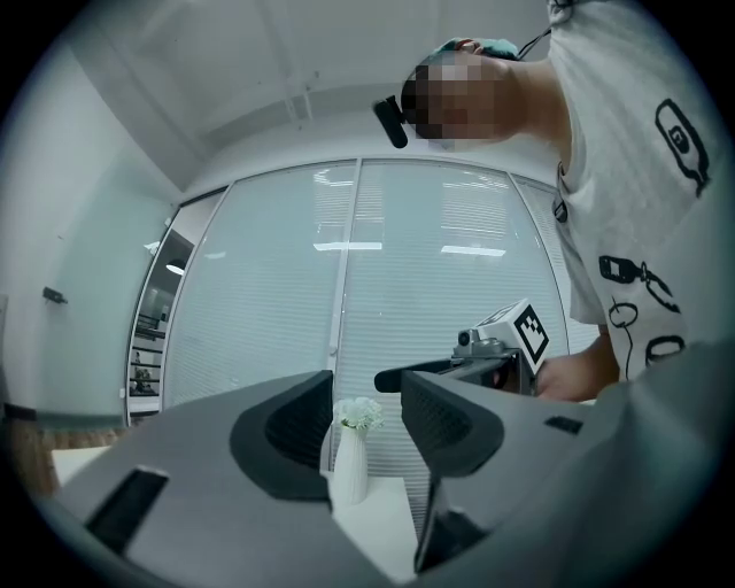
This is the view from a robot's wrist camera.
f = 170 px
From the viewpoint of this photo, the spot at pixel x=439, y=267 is 71.3cm away.
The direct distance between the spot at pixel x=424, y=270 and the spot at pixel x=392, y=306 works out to 21.1cm.
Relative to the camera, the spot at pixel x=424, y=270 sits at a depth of 71.4cm.
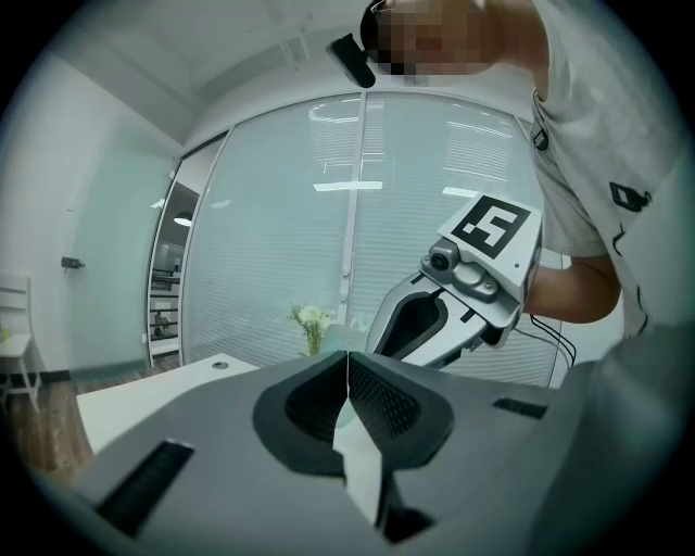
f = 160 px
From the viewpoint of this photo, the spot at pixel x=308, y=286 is 66.1cm away.
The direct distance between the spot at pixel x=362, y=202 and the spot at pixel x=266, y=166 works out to 62.3cm.
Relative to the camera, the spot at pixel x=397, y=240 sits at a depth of 61.9cm.
